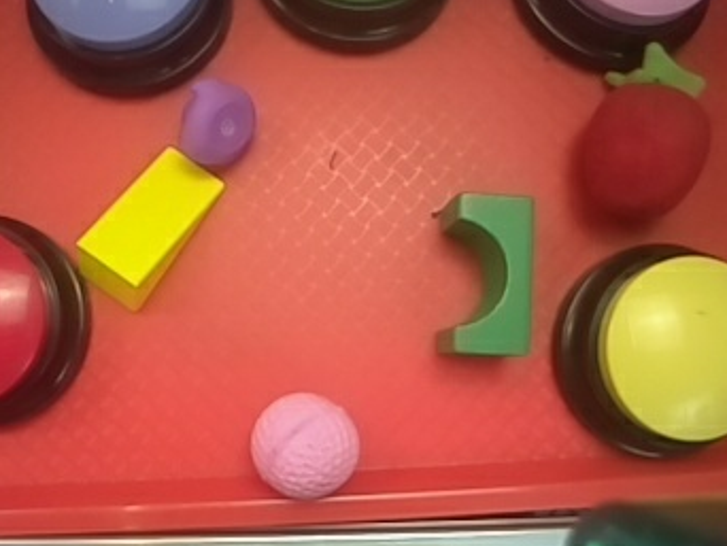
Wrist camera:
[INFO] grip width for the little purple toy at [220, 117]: 2.9 centimeters
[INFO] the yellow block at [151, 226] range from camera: 28.7 centimeters
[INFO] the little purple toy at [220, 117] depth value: 28.0 centimeters
